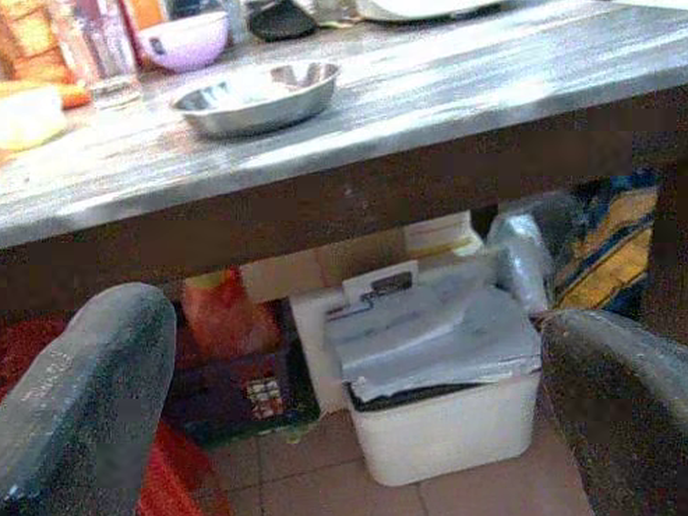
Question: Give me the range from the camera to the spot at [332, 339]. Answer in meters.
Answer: 0.935m

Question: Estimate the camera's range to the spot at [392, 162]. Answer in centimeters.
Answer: 45.6cm

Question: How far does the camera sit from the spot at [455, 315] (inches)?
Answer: 36.5in

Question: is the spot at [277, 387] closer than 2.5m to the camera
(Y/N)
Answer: Y

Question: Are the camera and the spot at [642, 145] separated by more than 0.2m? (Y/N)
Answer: Y

